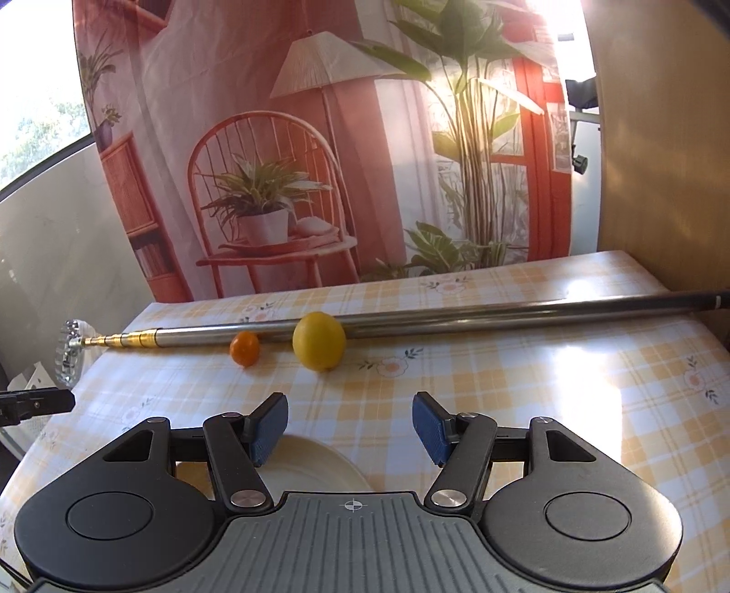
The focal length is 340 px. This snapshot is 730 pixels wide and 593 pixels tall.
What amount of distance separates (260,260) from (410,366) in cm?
63.4

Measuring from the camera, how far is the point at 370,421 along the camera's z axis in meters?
0.287

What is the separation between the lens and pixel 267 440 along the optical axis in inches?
4.28

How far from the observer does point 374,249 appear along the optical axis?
783 millimetres

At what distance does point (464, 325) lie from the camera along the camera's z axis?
346 mm

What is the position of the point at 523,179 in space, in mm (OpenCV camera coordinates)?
(354, -282, 589)

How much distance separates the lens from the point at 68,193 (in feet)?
2.896

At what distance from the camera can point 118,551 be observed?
35 mm

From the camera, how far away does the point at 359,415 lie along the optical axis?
0.969 ft

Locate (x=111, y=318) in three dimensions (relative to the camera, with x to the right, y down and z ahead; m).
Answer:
(-0.973, 0.000, 1.144)

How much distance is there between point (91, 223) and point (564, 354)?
1429 millimetres

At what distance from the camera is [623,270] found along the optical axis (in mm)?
382

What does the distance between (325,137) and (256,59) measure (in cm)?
24.5

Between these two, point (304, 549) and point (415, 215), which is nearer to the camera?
point (304, 549)

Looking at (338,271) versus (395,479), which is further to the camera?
(338,271)

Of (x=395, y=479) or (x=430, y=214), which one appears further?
(x=430, y=214)

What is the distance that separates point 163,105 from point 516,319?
900 millimetres
